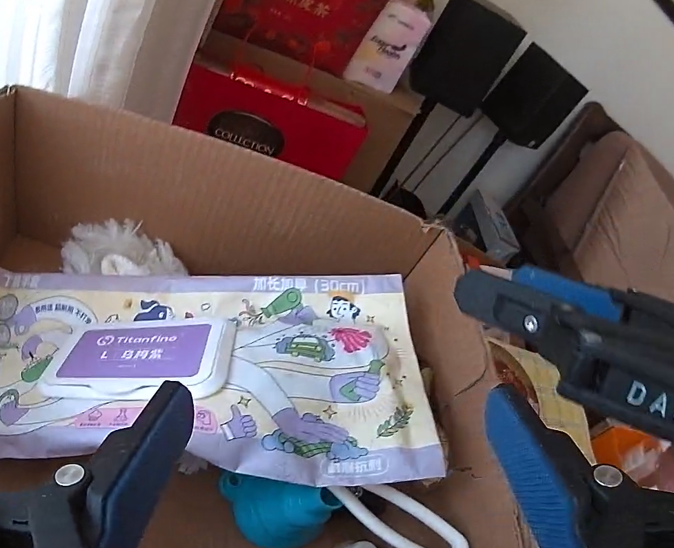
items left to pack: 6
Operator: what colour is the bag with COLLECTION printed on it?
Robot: The bag is red.
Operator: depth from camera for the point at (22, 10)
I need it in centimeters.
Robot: 17.5
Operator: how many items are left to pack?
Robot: There are 6 items left to pack.
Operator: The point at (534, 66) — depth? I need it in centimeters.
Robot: 80.0
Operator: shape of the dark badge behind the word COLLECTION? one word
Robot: oval
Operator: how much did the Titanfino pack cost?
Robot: can't tell from the photo
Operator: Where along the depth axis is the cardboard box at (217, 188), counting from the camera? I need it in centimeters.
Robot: 27.5
